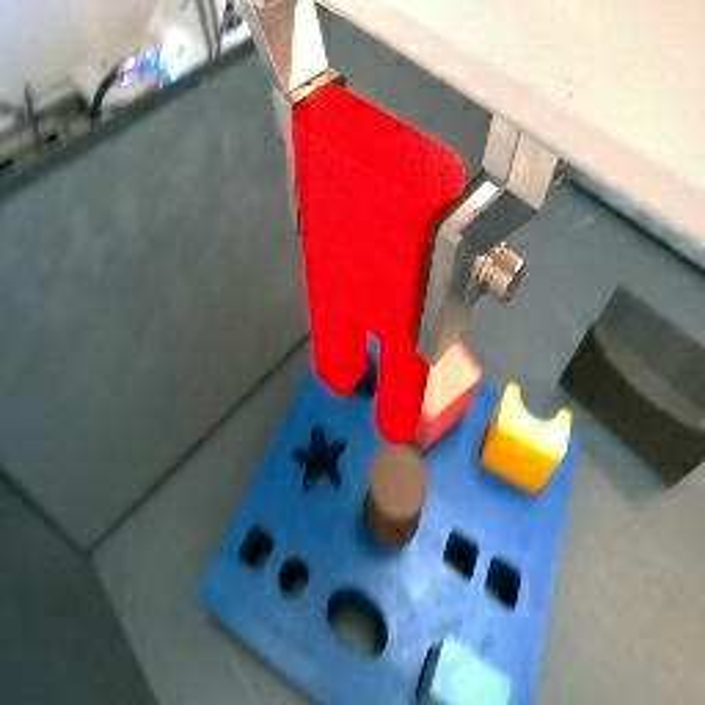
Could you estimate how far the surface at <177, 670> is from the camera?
roughly 330 millimeters
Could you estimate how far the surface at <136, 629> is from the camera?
roughly 342 millimeters
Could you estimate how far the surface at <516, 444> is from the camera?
roughly 314 millimeters
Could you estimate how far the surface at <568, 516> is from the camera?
roughly 383 millimeters
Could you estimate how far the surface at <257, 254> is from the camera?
roughly 426 millimeters
